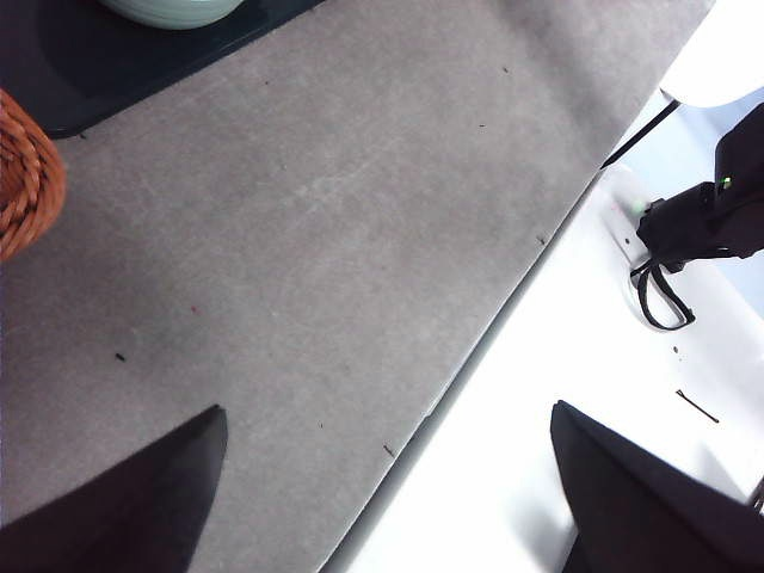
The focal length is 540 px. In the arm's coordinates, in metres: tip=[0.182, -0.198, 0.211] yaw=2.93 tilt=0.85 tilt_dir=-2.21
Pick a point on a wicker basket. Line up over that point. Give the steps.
Wicker basket: at (32, 176)
Spot straight below the gripper: (237, 473)
Error right in the image ≈ -0.107 m
Error up in the image ≈ 0.107 m
Image right, in the arm's axes = (cos(yaw), sin(yaw)) = (cos(2.93), sin(2.93)) = (-0.978, 0.210)
Image up, in the arm's axes = (-sin(yaw), cos(yaw)) = (-0.210, -0.978)
Move = error right × image right + error up × image up = -0.107 × (-0.978, 0.210) + 0.107 × (-0.210, -0.978) = (0.082, -0.127) m
New position = tip + move = (0.182, -0.198) + (0.082, -0.127) = (0.264, -0.325) m
Distance to move = √(0.082² + (-0.127)²) = 0.151 m
Already lined up (within 0.02 m)? 0.151 ≥ 0.02, so no
